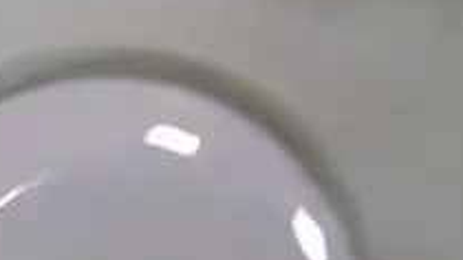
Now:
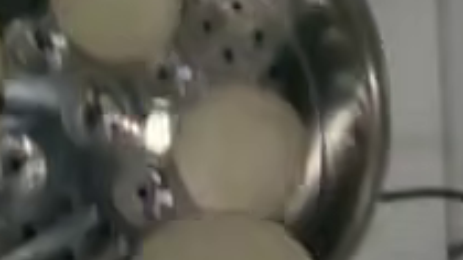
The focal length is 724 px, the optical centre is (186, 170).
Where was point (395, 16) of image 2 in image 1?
out of view
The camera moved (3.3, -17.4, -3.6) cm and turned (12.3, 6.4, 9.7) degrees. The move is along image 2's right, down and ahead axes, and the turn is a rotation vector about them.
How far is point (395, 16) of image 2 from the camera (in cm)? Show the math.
In image 1: out of view, so can't triangulate
Depth ≈ 66.1 cm
